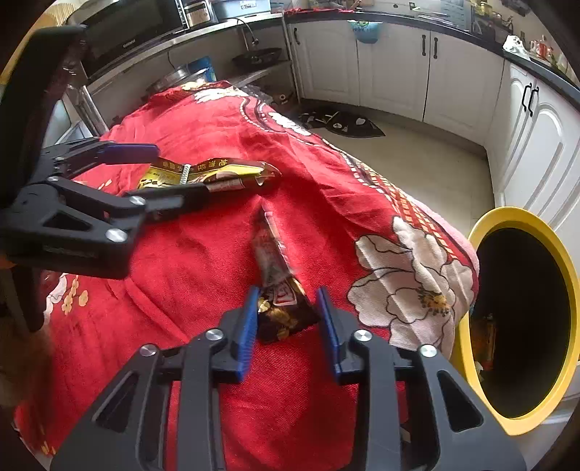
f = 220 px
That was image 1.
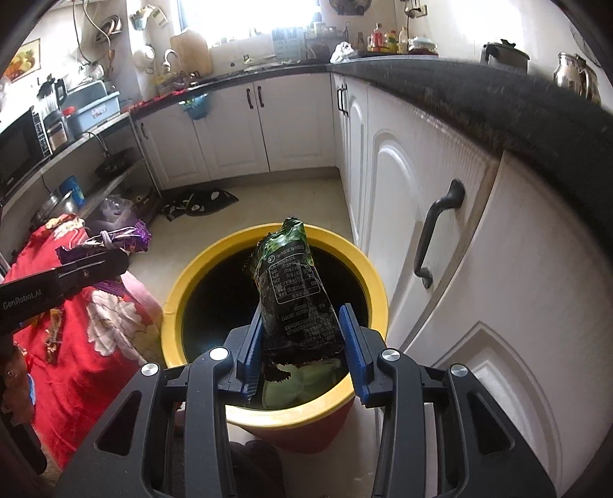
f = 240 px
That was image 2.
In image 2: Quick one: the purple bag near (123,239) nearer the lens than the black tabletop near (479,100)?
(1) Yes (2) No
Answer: 2
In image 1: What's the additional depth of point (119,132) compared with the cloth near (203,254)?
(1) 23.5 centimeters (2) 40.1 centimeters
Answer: 1
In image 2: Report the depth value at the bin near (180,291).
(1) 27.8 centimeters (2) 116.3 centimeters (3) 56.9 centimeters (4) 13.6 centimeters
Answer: 1
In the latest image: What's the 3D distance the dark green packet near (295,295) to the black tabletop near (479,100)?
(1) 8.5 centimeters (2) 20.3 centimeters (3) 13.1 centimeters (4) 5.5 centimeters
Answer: 3
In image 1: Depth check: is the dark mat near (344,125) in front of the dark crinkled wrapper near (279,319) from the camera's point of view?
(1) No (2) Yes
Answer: 1
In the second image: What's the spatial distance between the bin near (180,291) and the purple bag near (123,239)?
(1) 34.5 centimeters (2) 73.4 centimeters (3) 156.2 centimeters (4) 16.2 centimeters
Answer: 4
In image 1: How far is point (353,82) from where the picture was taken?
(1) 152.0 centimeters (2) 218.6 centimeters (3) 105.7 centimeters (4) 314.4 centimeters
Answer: 3
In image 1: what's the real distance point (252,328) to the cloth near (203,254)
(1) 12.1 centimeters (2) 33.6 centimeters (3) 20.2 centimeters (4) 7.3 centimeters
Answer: 4
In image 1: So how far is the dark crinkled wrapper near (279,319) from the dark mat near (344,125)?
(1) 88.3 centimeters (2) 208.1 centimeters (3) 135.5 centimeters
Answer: 3
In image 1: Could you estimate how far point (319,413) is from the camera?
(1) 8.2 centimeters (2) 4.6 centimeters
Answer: 1
